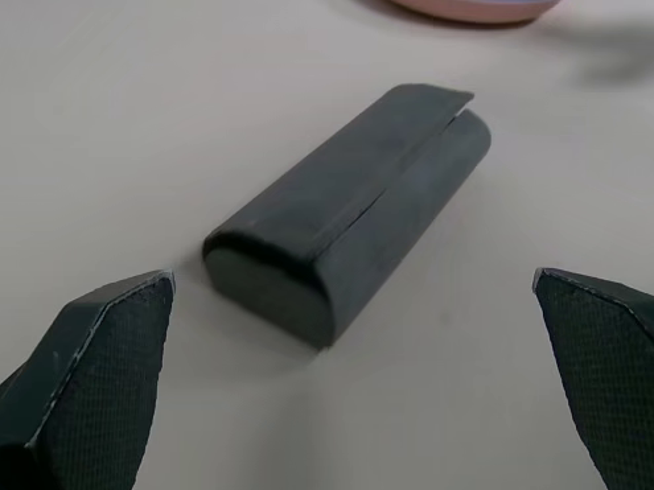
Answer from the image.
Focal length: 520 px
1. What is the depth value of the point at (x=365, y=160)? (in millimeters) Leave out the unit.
219
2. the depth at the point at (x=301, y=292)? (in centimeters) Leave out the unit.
17.5
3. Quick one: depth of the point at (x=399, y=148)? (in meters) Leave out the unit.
0.229
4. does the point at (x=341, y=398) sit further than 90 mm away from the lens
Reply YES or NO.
YES.
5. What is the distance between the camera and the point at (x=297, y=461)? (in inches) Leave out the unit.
5.9
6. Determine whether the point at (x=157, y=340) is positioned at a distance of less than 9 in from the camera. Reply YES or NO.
YES.
